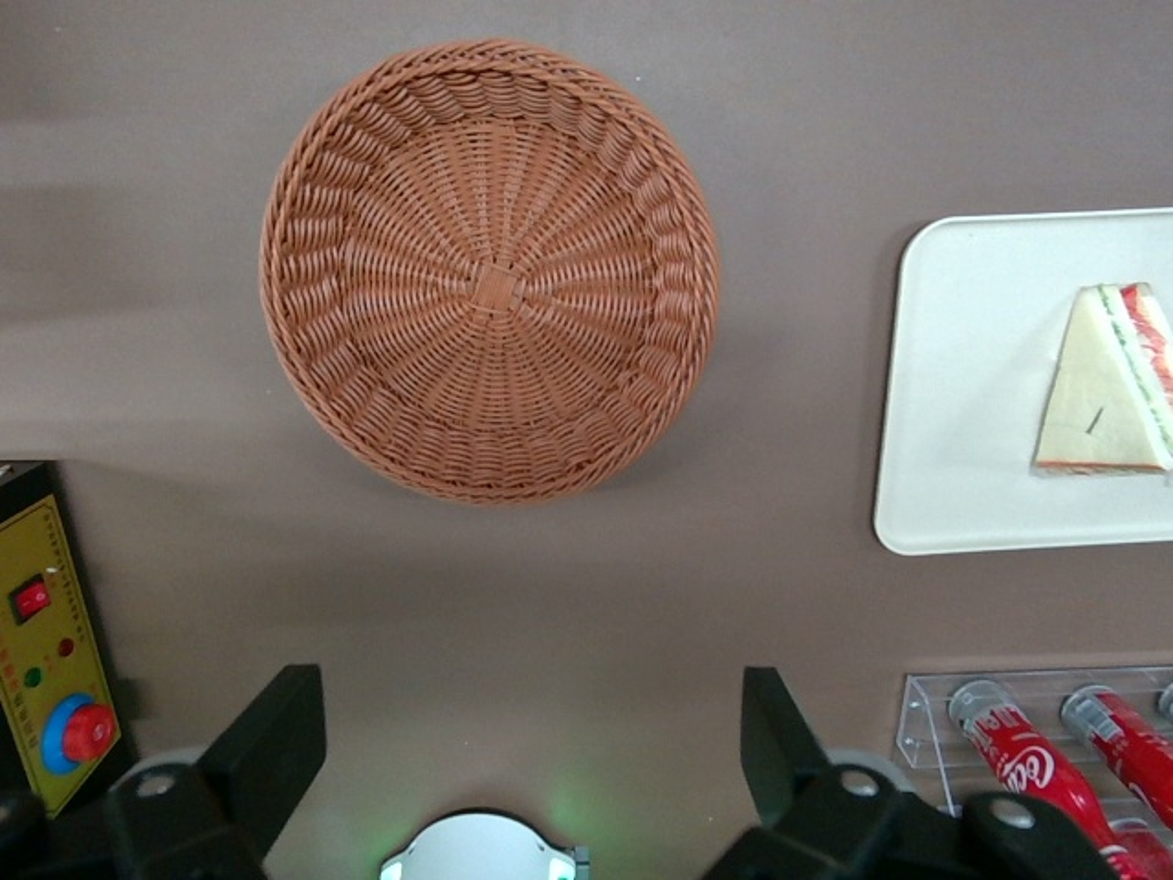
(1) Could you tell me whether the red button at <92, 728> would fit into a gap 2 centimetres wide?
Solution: No.
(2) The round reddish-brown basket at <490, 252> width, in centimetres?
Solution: About 28.9 centimetres.
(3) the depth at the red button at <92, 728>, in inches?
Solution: About 22.4 inches.
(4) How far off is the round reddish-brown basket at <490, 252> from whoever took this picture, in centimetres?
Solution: About 49.0 centimetres.
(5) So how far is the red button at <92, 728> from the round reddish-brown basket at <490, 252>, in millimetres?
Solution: About 496 millimetres.
